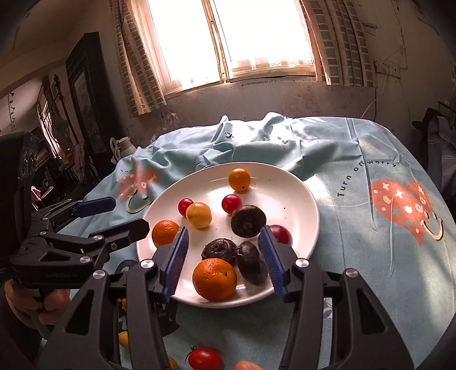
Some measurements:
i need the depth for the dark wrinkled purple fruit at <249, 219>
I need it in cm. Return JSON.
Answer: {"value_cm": 20.3}
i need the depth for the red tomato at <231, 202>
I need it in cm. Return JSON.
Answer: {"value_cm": 25.0}
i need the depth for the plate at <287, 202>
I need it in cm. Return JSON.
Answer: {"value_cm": 25.1}
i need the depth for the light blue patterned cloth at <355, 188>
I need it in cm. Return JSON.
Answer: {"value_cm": 22.9}
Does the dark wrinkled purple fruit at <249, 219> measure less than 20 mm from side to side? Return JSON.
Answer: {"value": false}
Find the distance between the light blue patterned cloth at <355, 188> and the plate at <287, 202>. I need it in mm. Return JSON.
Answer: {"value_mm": 123}
